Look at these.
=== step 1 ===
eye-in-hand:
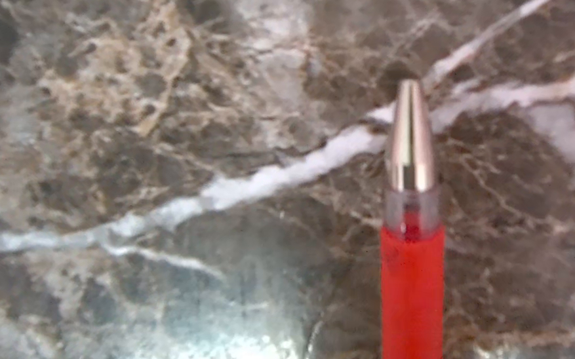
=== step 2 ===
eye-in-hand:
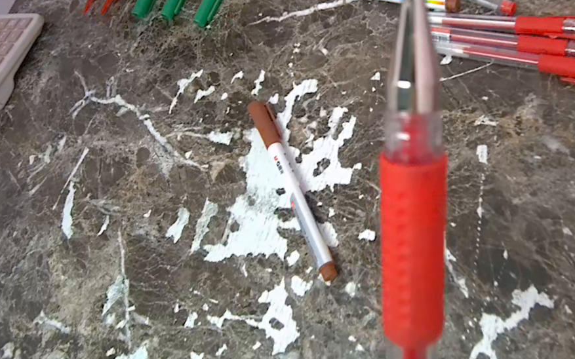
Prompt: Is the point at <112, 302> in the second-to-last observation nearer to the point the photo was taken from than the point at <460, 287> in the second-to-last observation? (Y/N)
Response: N

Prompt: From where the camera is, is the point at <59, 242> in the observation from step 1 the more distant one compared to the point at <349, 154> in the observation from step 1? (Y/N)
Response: Y

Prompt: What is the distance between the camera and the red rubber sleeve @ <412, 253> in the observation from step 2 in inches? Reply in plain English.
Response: Close to 3 inches.

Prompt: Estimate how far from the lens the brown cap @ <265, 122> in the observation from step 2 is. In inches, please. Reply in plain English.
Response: Roughly 13 inches from the viewpoint.

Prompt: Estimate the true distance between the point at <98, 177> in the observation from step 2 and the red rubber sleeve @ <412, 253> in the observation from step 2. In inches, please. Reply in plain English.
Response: approx 16 inches

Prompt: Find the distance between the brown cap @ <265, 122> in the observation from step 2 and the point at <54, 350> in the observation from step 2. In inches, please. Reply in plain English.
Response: About 9 inches, straight-line.

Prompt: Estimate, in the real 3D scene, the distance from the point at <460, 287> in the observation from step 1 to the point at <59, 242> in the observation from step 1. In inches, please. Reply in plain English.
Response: Just about 3 inches.

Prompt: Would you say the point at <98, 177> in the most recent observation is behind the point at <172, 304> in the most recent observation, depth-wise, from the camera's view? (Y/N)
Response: Y

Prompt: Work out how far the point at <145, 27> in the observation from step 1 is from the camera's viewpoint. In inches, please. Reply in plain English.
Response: It's about 4 inches away.

